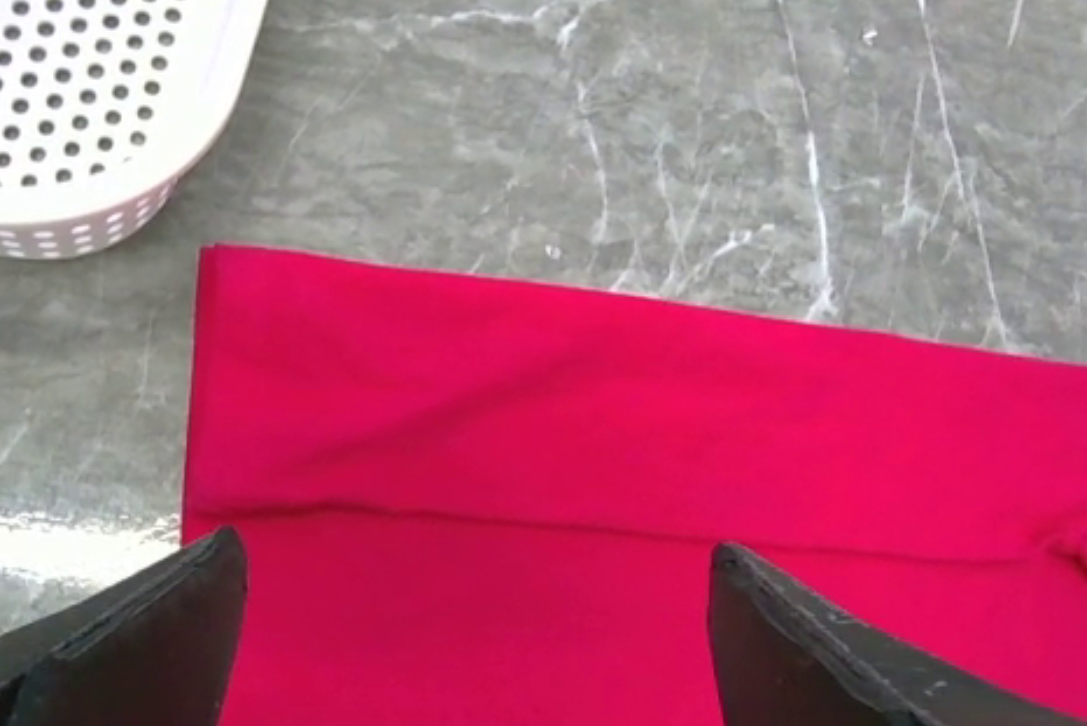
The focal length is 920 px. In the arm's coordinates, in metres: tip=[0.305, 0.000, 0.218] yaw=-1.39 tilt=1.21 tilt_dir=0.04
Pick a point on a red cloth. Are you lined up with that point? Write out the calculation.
Red cloth: pixel (479, 479)
Going straight down, the gripper lands at: (314, 655)
Error right in the image: about 0.060 m
Error up in the image: about 0.070 m
Image right, in the arm's axes = (cos(yaw), sin(yaw)) = (cos(-1.39), sin(-1.39)) = (0.180, -0.984)
Image up, in the arm's axes = (-sin(yaw), cos(yaw)) = (0.984, 0.180)
Move = error right * image right + error up * image up = 0.060 * (0.180, -0.984) + 0.070 * (0.984, 0.180) = (0.080, -0.046) m
New position = tip + move = (0.305, 0.000) + (0.080, -0.046) = (0.385, -0.046) m
Distance to move = sqrt(0.080^2 + (-0.046)^2) = 0.092 m
Lined up (within 0.02 m)? 0.092 >= 0.02, so no
